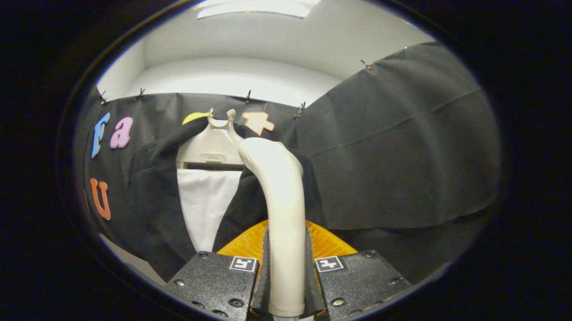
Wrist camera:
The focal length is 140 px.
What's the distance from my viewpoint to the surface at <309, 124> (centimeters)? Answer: around 76.6 centimetres
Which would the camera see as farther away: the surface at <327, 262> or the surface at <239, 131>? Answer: the surface at <239, 131>
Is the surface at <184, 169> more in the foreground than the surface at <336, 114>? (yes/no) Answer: yes
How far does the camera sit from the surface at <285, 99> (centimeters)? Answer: around 97.9 centimetres
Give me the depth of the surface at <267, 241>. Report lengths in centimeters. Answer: around 9.6 centimetres
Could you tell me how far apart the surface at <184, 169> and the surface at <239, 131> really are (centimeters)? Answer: around 13.6 centimetres
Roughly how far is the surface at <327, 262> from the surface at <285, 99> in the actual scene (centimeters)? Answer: around 110.3 centimetres
